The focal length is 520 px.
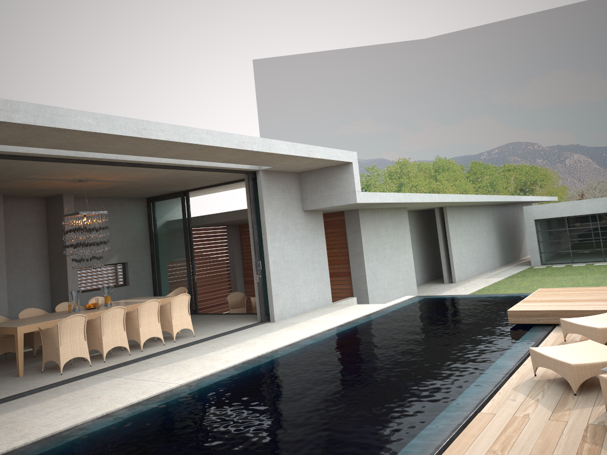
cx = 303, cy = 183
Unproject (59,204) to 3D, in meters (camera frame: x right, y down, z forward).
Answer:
(-5.59, 0.48, 12.00)

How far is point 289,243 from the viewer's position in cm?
1188

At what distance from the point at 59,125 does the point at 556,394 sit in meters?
5.99

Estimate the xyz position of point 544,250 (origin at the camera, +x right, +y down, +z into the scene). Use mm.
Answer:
(11064, 3094, 24053)

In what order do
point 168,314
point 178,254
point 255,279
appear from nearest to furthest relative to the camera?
point 168,314 < point 255,279 < point 178,254

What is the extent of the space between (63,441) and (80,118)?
3.55 meters

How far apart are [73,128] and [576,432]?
592 cm

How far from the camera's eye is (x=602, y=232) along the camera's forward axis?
22.7m

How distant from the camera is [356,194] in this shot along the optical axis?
1167cm

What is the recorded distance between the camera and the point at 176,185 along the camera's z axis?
12553 millimetres

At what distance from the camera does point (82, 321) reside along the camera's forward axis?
835 cm

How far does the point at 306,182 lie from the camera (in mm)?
12430

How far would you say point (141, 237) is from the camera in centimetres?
1443

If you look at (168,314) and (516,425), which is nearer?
(516,425)

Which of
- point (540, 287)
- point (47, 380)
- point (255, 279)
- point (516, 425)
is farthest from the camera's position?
point (540, 287)

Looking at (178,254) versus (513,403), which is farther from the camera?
(178,254)

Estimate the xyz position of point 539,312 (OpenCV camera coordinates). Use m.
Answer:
(3.60, 1.97, 7.99)

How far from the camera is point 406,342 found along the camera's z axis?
7852mm

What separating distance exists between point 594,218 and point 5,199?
22.5 metres

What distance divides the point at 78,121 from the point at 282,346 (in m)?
4.71

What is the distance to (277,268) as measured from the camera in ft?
37.4

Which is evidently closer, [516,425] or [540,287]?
[516,425]

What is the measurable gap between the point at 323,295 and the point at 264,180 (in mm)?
3338
